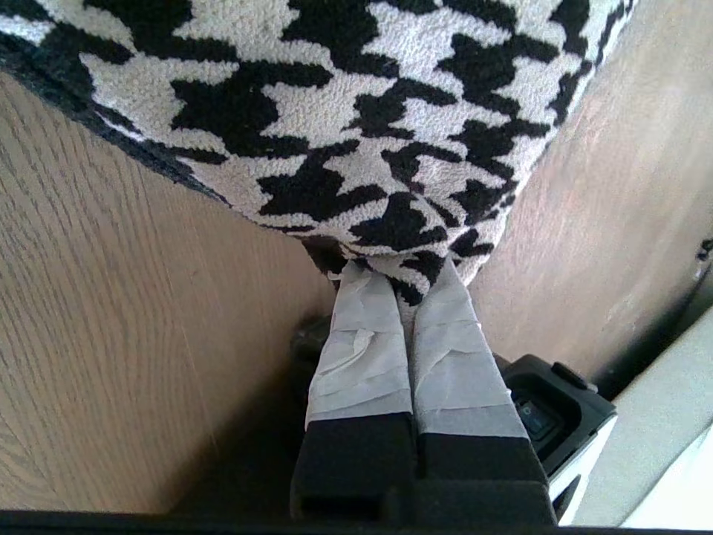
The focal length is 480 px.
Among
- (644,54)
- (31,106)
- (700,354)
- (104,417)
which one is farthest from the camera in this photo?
(700,354)

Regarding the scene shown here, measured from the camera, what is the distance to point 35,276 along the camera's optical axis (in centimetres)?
32.9

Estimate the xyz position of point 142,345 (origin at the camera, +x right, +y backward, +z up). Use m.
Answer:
(-0.187, -0.418, -0.069)

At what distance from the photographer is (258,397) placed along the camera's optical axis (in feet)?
1.834

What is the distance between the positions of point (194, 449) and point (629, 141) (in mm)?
844

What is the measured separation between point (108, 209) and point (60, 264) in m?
0.051

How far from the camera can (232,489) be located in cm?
54.8

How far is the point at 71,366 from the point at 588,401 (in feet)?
1.440

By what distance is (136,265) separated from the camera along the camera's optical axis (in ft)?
1.232

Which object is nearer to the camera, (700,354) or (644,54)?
(644,54)

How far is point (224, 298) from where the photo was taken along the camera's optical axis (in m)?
0.451

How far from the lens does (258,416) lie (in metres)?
0.576

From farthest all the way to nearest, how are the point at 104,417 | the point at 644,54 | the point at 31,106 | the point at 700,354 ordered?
1. the point at 700,354
2. the point at 644,54
3. the point at 104,417
4. the point at 31,106

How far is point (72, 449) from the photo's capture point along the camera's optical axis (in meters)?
0.424

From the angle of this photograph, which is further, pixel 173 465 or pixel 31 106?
pixel 173 465

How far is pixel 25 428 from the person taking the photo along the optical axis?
38.2cm

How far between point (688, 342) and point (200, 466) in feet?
5.773

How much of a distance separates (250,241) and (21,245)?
0.578 feet

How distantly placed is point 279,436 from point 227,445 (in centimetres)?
6.2

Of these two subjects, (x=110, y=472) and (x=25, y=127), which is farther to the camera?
(x=110, y=472)

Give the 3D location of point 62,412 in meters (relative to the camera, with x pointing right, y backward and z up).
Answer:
(-0.247, -0.399, -0.122)

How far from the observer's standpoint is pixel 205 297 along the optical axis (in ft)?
1.430

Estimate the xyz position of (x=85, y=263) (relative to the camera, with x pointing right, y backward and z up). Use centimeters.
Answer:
(-19.8, -34.8, 0.3)
